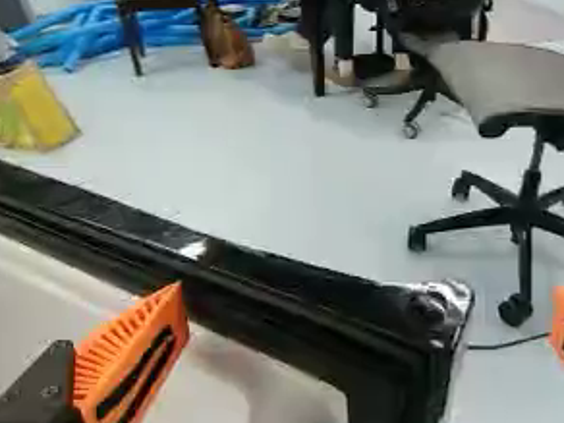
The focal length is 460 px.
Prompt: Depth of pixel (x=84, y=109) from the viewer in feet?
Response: 8.4 feet.

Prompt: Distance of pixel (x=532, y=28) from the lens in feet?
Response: 11.1 feet.

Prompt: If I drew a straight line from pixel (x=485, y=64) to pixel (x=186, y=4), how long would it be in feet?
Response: 7.5 feet.

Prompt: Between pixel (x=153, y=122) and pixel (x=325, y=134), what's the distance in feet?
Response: 2.8 feet.

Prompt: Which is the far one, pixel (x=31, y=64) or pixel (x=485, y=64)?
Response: Pixel (x=31, y=64).

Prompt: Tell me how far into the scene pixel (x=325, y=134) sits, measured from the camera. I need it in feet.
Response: 6.8 feet.

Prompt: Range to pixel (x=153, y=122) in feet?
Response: 7.7 feet.

